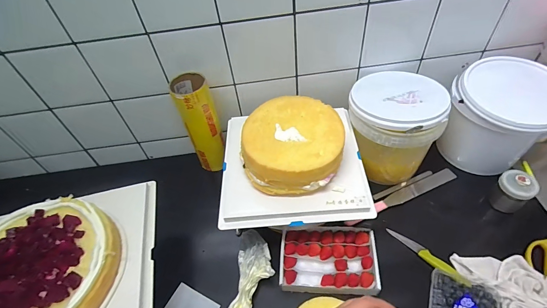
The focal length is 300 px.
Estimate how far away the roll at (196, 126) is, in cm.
73.9
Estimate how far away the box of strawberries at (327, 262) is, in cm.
61.7
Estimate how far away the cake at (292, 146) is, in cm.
59.3
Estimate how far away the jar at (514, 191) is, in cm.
65.4
